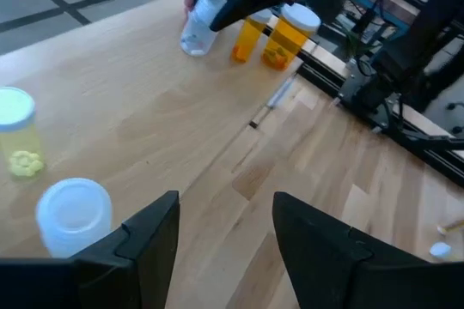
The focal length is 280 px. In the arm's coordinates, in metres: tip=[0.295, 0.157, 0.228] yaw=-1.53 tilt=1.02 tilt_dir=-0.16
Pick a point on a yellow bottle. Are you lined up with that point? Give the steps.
Yellow bottle: pixel (299, 22)
Where the gripper would land if lowered vertically: (179, 269)
Offset right in the picture ≈ 0.105 m
Offset up in the picture ≈ 0.252 m
Picture right, in the arm's axes = (cos(yaw), sin(yaw)) = (cos(-1.53), sin(-1.53)) = (0.041, -0.999)
Picture up, in the arm's axes = (-sin(yaw), cos(yaw)) = (0.999, 0.041)
Move = offset right × picture right + offset up × picture up = 0.105 × (0.041, -0.999) + 0.252 × (0.999, 0.041) = (0.256, -0.095) m
Goal = tip + move = (0.295, 0.157) + (0.256, -0.095) = (0.551, 0.062) m
Length of the move = √(0.256² + (-0.095)²) = 0.273 m
Lined up (within 0.02 m)? 0.273 ≥ 0.02, so no
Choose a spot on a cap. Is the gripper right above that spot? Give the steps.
Cap: pixel (3, 110)
Where the gripper would land if lowered vertically: (179, 269)
Offset right in the picture ≈ -0.109 m
Offset up in the picture ≈ 0.052 m
Picture right, in the arm's axes = (cos(yaw), sin(yaw)) = (cos(-1.53), sin(-1.53)) = (0.041, -0.999)
Picture up, in the arm's axes = (-sin(yaw), cos(yaw)) = (0.999, 0.041)
Move = offset right × picture right + offset up × picture up = -0.109 × (0.041, -0.999) + 0.052 × (0.999, 0.041) = (0.047, 0.111) m
Goal = tip + move = (0.295, 0.157) + (0.047, 0.111) = (0.342, 0.268) m
Length of the move = √(0.047² + 0.111²) = 0.121 m
Lined up (within 0.02 m)? 0.121 ≥ 0.02, so no
